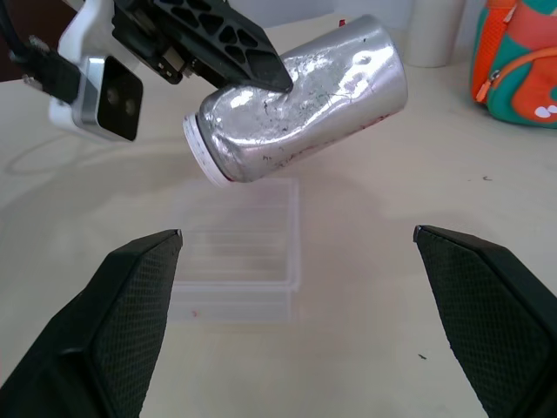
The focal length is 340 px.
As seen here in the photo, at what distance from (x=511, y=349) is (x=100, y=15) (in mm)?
225

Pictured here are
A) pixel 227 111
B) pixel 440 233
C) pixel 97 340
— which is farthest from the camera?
pixel 227 111

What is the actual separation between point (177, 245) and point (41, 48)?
0.467 feet

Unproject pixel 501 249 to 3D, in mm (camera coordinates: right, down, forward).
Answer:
(51, 9, 75)

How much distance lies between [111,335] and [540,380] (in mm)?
74

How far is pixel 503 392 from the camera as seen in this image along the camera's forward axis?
64mm

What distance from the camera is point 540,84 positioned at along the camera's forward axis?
0.336 meters

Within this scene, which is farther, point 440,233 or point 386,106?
point 386,106

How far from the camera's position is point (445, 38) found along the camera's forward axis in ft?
1.595

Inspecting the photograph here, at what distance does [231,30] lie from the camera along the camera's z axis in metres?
0.164

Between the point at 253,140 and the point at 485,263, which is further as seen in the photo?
the point at 253,140

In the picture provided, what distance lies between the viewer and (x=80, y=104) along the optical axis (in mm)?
190

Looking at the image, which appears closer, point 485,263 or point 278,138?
point 485,263

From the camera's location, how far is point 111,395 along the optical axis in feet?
0.198

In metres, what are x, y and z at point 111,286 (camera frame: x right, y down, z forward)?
(-0.031, 0.015, 0.066)

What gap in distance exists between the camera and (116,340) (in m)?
0.062

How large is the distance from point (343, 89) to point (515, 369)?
14.7 cm

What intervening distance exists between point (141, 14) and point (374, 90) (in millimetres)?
125

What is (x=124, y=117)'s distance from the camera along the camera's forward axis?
211 mm

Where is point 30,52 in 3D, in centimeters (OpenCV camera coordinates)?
(-11.6, -7.6, 16.4)

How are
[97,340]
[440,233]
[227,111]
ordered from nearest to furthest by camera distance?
[97,340], [440,233], [227,111]

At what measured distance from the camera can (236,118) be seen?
174 mm

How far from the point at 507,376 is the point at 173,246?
0.268 ft
